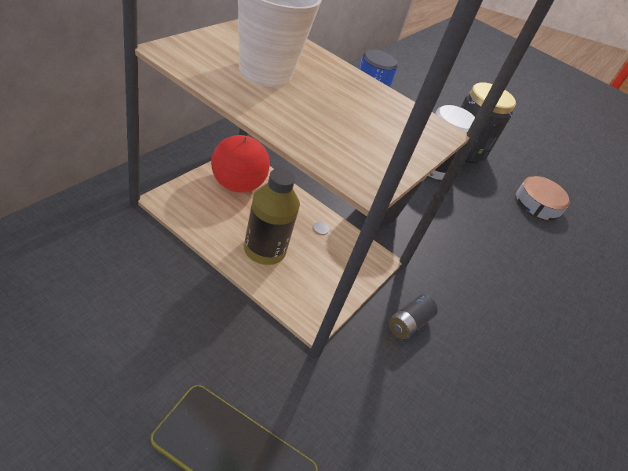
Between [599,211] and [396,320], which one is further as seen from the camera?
[599,211]

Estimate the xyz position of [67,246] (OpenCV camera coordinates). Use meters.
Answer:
(-0.298, 0.014, 0.609)

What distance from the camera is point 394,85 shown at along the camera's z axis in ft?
3.605

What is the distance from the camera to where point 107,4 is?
0.765 m

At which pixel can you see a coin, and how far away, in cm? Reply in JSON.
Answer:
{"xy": [321, 228], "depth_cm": 72.2}

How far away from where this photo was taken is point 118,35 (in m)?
0.812

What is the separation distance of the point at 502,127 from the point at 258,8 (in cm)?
57.8

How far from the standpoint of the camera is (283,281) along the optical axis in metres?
0.641

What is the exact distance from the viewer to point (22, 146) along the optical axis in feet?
2.587

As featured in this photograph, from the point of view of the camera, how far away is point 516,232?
0.835m

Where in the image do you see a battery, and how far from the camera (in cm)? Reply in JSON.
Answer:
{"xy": [412, 317], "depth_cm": 61.5}

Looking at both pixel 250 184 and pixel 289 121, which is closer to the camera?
pixel 289 121

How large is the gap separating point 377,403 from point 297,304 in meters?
0.150

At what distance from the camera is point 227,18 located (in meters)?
0.991

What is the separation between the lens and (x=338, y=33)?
1.375 meters

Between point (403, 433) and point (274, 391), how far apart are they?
0.146m

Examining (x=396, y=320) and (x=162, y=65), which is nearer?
(x=162, y=65)

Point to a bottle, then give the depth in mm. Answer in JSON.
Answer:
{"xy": [272, 218], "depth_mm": 595}

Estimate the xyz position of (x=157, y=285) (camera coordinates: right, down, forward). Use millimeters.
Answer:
(-186, 59, 601)

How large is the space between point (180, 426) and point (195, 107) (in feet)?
2.470

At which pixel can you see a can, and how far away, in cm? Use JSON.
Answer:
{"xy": [542, 198], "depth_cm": 86.1}
